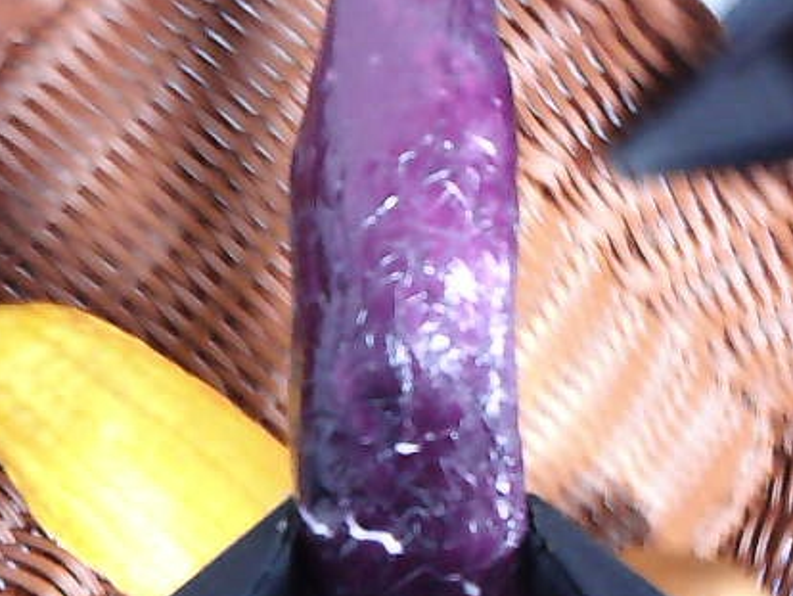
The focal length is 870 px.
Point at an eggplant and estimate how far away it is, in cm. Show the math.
Location: (410, 330)
Edges: (293, 352), (514, 346)
Apparent span = sqrt((514 - 293)**2 + (352 - 346)**2) = 221 px
Real span ~ 2.9 cm
Depth = focal length * real span / apparent span = 870 * 2.9 / 221 = 11.4 cm
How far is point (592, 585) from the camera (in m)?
0.104
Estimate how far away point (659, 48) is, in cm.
21.5
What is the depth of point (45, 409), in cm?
19.8
